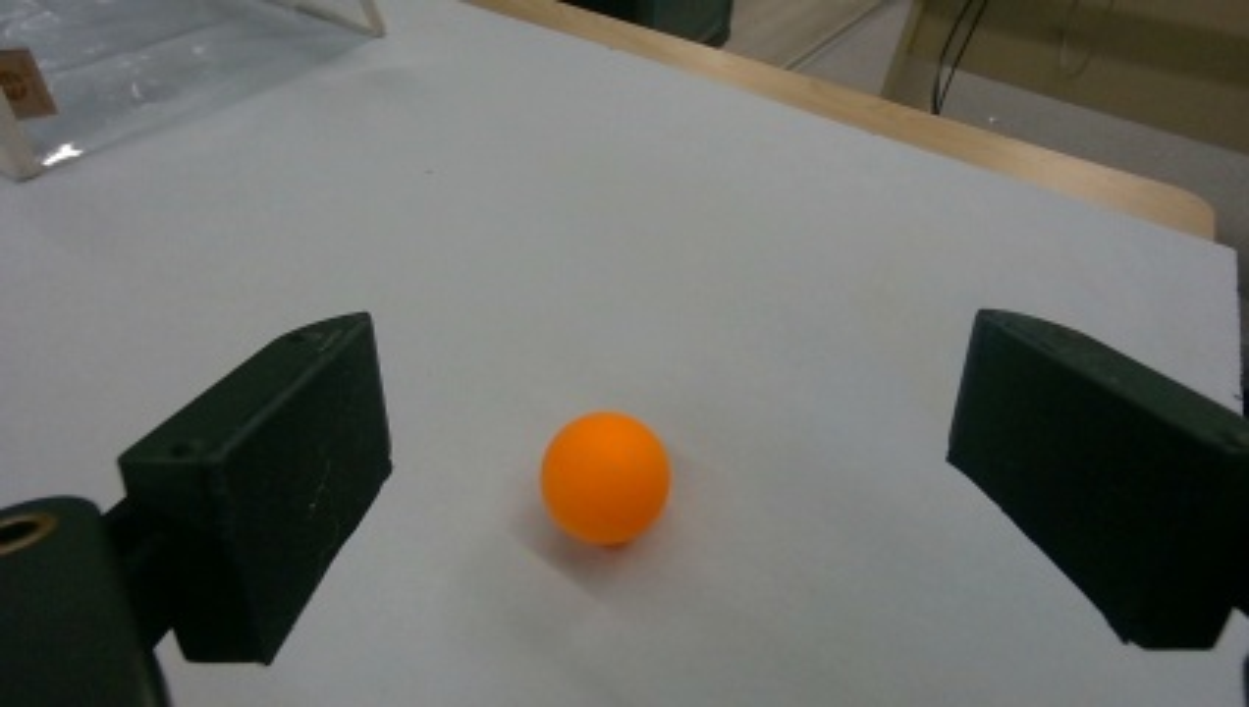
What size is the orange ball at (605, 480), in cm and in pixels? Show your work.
Real size ≈ 3.9 cm
Endpoints: (605, 413), (605, 546)
Size in the image = 546 - 413 = 133 px
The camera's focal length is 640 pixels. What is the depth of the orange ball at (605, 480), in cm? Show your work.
Depth = focal length * real size / size in the image = 640 * 3.9 / 133 = 18.8 cm
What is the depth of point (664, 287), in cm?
29.1
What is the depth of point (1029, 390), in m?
0.082
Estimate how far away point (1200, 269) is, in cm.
31.3
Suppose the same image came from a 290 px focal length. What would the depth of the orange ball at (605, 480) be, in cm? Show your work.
Depth = focal length * real size / size in the image = 290 * 3.9 / 133 = 8.5 cm
